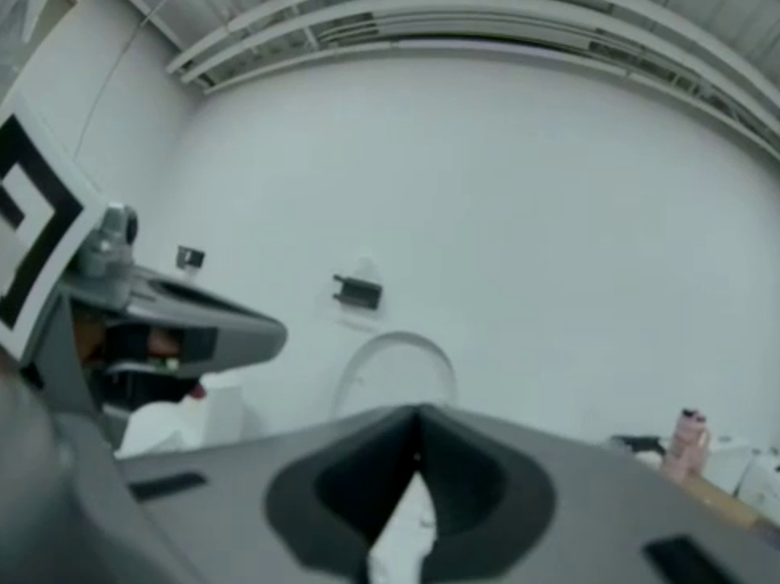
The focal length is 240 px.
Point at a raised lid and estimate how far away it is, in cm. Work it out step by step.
Pixel: (395, 365)
Opposite edges: (341, 377), (451, 365)
Size in the image = √((451 − 341)² + (377 − 365)²) = 111 px
Real size ≈ 32.4 cm
Distance from the camera = focal length × real size ÷ size in the image = 240 × 32.4 ÷ 111 = 70.1 cm
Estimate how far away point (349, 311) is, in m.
0.932
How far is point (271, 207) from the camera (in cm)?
108.0
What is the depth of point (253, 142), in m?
1.198
